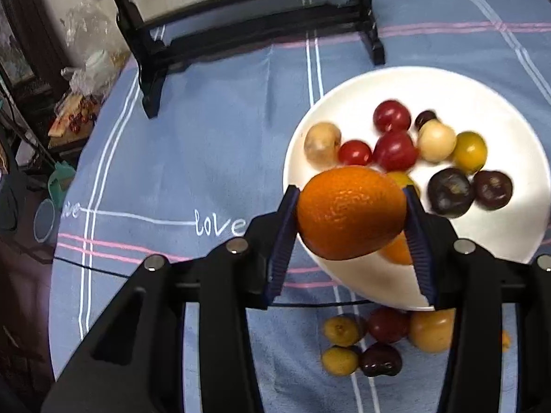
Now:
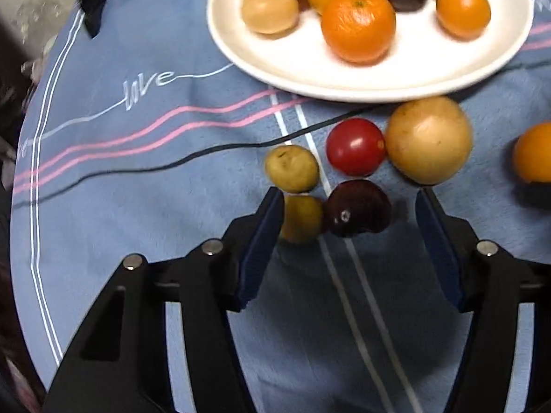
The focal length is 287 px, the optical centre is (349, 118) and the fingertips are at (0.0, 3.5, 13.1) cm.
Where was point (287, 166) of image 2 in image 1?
[341, 335]
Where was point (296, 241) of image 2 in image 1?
[336, 372]
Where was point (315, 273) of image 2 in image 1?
[344, 390]
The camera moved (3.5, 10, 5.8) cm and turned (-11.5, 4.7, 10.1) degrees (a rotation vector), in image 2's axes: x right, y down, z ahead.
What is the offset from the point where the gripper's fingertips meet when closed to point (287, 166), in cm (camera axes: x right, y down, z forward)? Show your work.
Same point in image 1: (341, 335)
Lens distortion: too large to triangulate
Depth by eye ≈ 14.0 cm
Right of the camera = (x − centre x) × depth / focal length = (287 − 349) × 14.0 / 287 = -3.0 cm
Down from the camera = (y − centre y) × depth / focal length = (166 − 118) × 14.0 / 287 = 2.3 cm
Offset = (right, down, depth) − fingertips = (-3.0, 2.3, 14.0) − (0.0, 3.5, 13.1) = (-3.0, -1.2, 0.9) cm
Between the fingers? maybe
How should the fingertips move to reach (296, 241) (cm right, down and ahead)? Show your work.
Same point in image 1: (336, 372)
Lens distortion: too large to triangulate
Depth by eye ≈ 13.0 cm
Right of the camera ≈ -2.6 cm
Down from the camera ≈ 6.0 cm
Offset = (right, down, depth) − fingertips = (-2.6, 6.0, 13.0) − (0.0, 3.5, 13.1) = (-2.6, 2.5, -0.1) cm
Between the fingers? no
